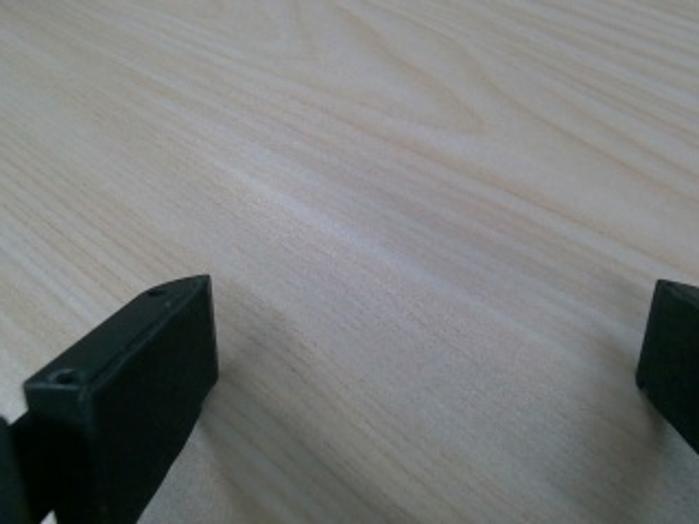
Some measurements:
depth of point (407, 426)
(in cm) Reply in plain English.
Depth: 9.6 cm.
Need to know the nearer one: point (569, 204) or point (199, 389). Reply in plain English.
Point (199, 389) is nearer.
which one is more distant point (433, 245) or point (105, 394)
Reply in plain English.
That would be point (433, 245).
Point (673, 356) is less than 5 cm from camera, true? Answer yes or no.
No
